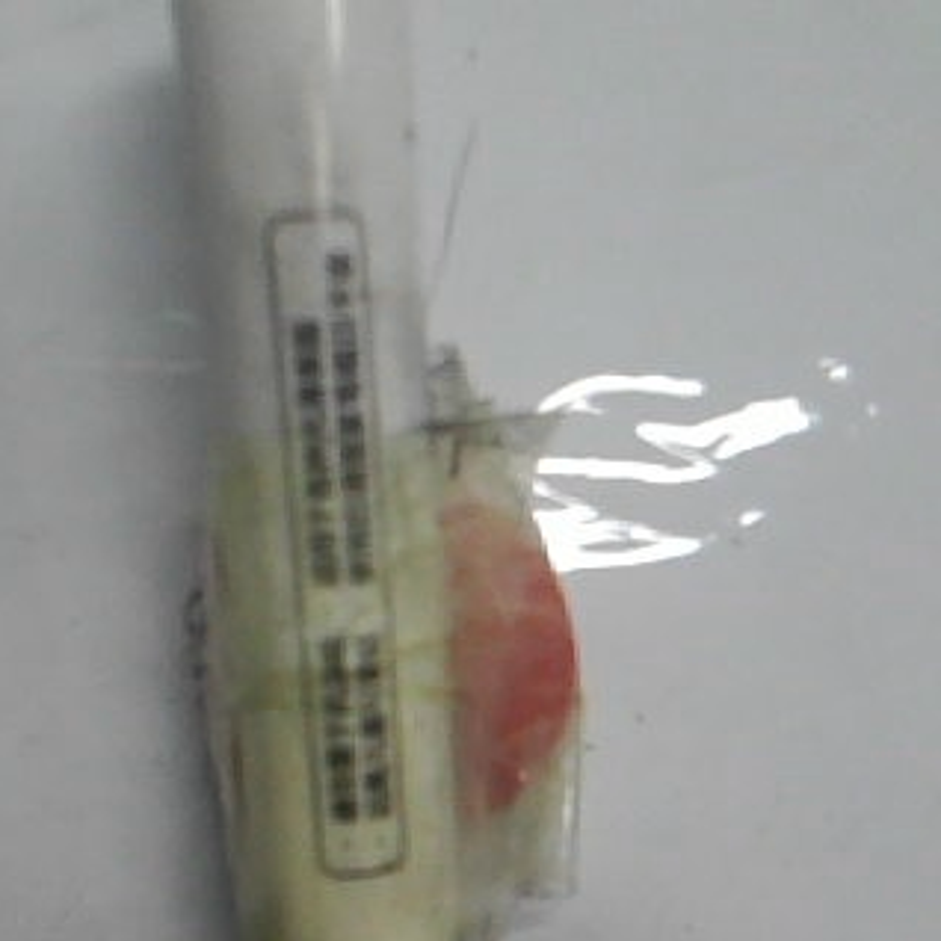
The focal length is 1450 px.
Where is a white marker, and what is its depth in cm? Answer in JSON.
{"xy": [326, 590], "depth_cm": 9.8}
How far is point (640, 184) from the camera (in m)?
0.122
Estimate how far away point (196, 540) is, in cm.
12.2
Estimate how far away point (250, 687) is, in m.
0.104
